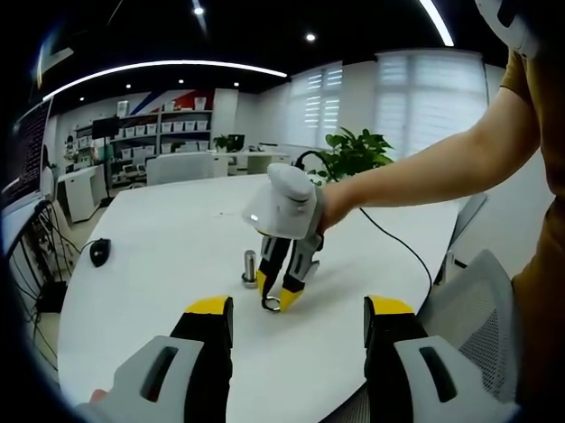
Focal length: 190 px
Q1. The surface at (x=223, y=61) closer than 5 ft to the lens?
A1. no

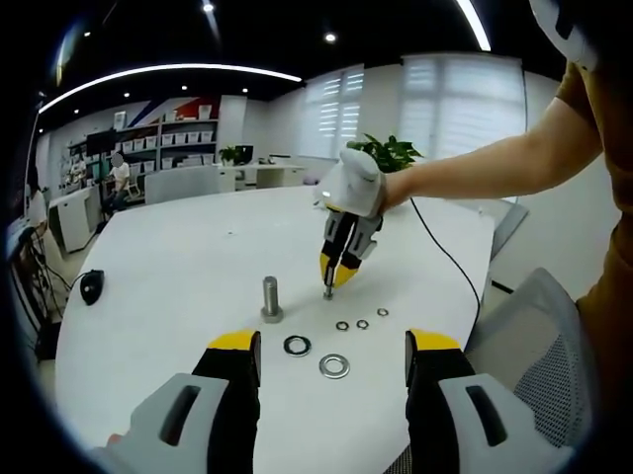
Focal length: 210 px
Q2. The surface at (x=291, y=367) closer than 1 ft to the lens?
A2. yes

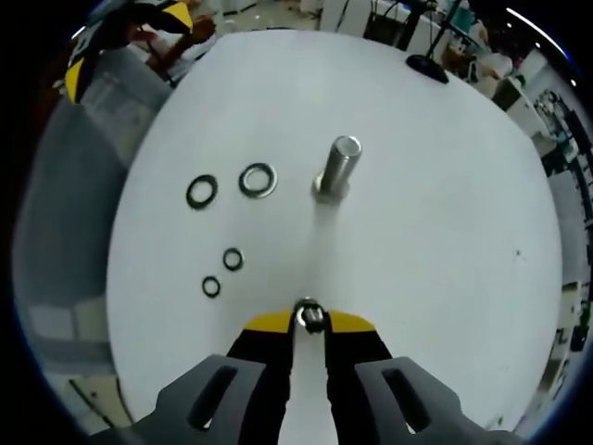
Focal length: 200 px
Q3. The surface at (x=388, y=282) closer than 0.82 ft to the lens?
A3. yes

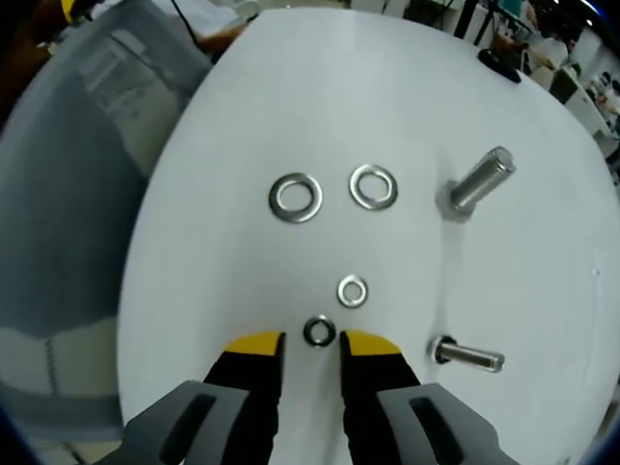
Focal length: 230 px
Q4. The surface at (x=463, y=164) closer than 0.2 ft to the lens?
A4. no

